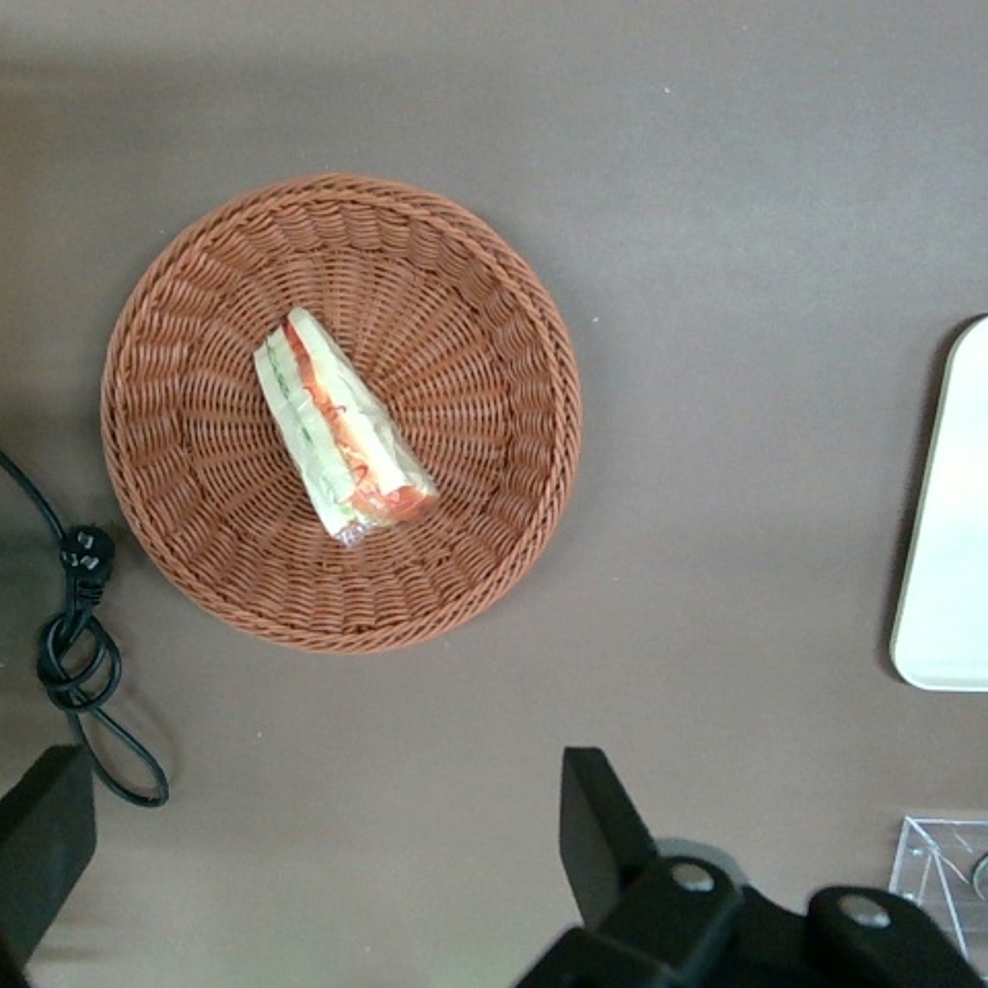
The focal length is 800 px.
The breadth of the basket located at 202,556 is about 29.2 centimeters.
